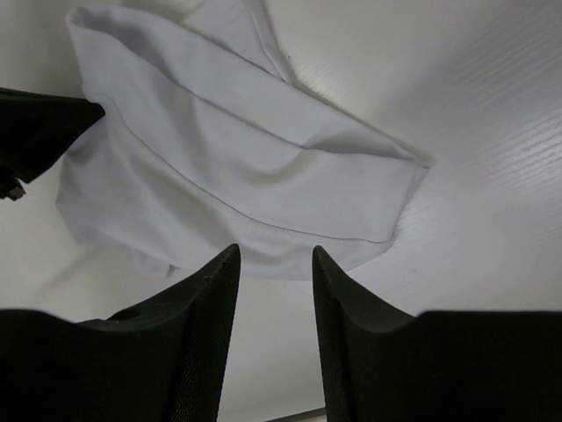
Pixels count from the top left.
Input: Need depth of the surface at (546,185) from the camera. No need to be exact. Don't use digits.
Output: Twenty-three centimetres
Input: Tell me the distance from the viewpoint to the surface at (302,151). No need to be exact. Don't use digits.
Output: Twenty-seven centimetres
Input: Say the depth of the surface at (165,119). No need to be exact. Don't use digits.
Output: Twenty-nine centimetres
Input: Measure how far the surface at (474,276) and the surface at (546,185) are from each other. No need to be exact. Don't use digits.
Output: Nine centimetres
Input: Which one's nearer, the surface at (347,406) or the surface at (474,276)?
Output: The surface at (347,406)
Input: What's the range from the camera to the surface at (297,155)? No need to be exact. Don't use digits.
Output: Twenty-seven centimetres
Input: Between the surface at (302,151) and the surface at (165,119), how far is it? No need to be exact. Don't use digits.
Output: Twelve centimetres
